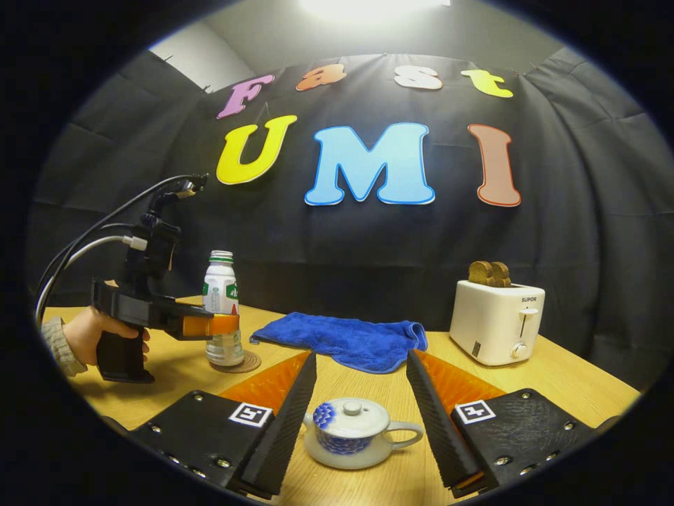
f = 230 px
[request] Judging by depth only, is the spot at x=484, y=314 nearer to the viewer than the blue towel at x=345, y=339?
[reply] Yes.
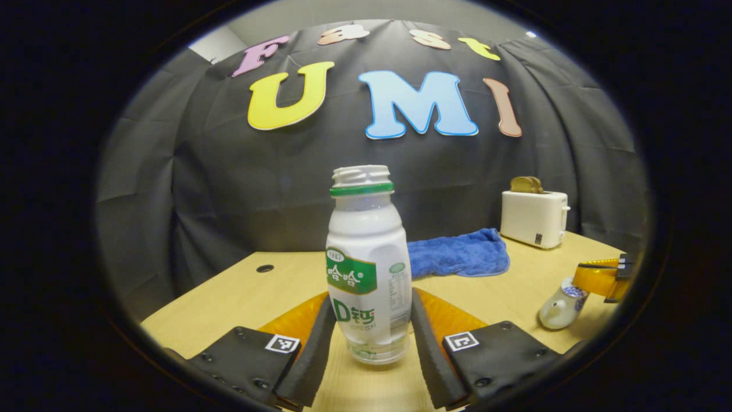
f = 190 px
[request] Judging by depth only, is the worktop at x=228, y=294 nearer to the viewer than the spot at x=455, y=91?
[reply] Yes.
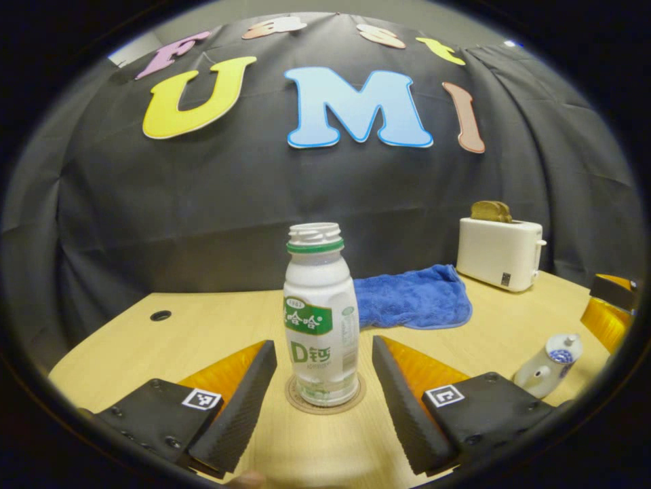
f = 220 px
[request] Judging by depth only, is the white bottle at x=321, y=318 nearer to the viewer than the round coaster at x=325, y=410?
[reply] Yes.
